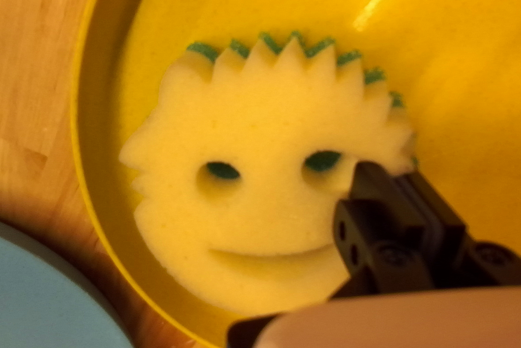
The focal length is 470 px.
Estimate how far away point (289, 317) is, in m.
0.078
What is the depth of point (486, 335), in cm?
7.1
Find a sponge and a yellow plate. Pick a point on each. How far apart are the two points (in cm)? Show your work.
Sponge: at (252, 211), depth: about 16.1 cm
Yellow plate: at (514, 75), depth: about 18.1 cm
Gap across the image: about 11.7 cm
Depth gap = 18.1 - 16.1 = 2.0 cm
Distance = sqrt(gap across the image^2 + depth gap^2) = sqrt(11.7^2 + 2.0^2) = 11.9 cm
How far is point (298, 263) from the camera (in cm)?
17.3
